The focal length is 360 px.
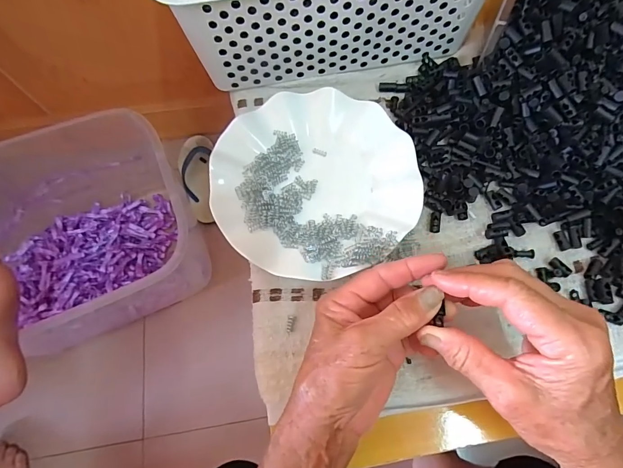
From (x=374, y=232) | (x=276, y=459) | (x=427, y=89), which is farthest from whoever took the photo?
(x=427, y=89)

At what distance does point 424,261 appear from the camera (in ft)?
0.80

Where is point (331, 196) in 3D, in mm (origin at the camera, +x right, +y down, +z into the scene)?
(20, -35, 335)

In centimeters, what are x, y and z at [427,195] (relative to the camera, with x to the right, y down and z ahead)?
(11.1, -3.7, 33.0)

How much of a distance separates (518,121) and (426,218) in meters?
0.12

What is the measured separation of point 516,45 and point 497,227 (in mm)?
163

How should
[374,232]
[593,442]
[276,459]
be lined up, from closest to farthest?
[593,442], [276,459], [374,232]

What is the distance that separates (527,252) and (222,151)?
0.29m

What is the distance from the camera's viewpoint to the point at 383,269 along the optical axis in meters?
0.25

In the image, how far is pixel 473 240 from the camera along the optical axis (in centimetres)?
31.0

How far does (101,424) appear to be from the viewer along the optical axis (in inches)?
32.15

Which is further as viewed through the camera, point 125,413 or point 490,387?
point 125,413

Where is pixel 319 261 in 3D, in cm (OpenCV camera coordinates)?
(0.8, 2.3, 30.0)

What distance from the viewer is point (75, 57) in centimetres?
68.8

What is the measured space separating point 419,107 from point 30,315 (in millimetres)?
842

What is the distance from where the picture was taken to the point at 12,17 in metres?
0.60

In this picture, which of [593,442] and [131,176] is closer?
[593,442]

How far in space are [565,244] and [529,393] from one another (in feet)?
0.57

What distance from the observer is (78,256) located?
2.612 ft

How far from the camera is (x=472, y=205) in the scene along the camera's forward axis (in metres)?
0.33

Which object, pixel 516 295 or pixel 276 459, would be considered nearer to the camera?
pixel 516 295

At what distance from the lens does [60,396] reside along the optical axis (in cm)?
76.5

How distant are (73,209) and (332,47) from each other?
2.606 ft
